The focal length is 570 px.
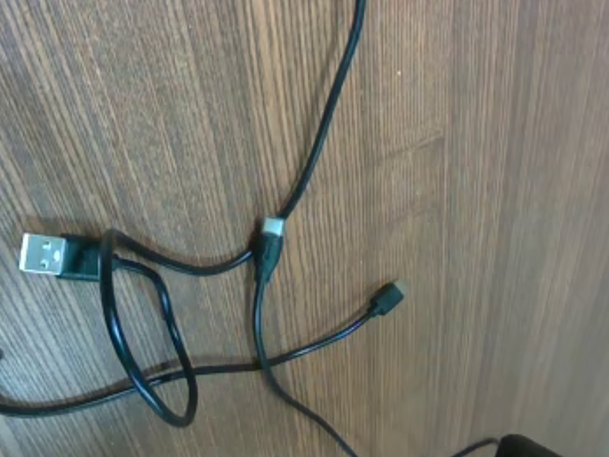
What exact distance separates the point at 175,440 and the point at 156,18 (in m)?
0.180

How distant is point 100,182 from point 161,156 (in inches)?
0.90

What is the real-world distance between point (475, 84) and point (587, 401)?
42.2 cm

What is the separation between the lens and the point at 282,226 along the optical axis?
23.7cm

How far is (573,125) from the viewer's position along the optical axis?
13.59 inches

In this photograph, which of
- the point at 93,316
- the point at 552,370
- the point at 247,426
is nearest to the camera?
the point at 93,316

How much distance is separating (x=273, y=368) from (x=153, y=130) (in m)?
0.137

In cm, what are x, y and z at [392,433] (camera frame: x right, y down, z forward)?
(5.6, 13.2, 36.9)

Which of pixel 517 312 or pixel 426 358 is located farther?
pixel 517 312

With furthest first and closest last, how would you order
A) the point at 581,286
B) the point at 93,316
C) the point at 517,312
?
the point at 581,286
the point at 517,312
the point at 93,316

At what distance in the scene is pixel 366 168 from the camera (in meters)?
0.255

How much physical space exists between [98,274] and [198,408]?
95 millimetres

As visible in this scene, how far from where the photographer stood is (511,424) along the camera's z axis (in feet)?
1.591

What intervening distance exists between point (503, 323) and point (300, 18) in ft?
0.886

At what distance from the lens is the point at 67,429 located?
210 millimetres

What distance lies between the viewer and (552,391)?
0.504m

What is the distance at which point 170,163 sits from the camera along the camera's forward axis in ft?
0.638

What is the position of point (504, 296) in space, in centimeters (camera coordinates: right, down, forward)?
(12.6, 4.4, 38.2)

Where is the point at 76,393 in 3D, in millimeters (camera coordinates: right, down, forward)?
(-88, 63, 206)

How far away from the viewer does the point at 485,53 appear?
27.3 cm

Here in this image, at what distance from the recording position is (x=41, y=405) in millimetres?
198

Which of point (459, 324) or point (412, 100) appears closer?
point (412, 100)

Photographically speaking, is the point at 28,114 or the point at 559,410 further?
the point at 559,410
